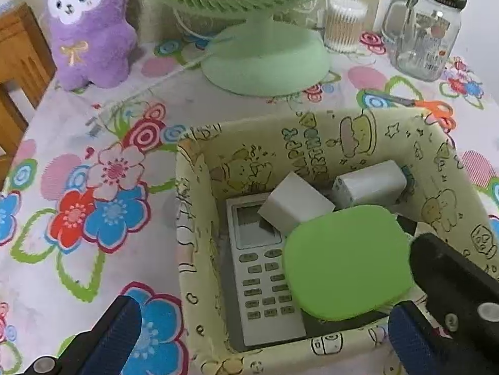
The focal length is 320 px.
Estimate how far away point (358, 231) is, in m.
0.212
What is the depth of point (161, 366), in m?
0.220
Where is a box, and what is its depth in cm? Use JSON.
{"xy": [243, 158], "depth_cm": 23.3}
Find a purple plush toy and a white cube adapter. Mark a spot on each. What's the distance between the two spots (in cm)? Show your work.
Purple plush toy: at (94, 41), depth ≈ 32.6 cm
White cube adapter: at (294, 202), depth ≈ 23.0 cm
Difference in the image plane ≈ 32.2 cm
Depth difference = 32.6 - 23.0 = 9.6 cm
Distance = sqrt(difference in the image plane^2 + depth difference^2) = sqrt(32.2^2 + 9.6^2) = 33.6 cm
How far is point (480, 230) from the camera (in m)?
0.175
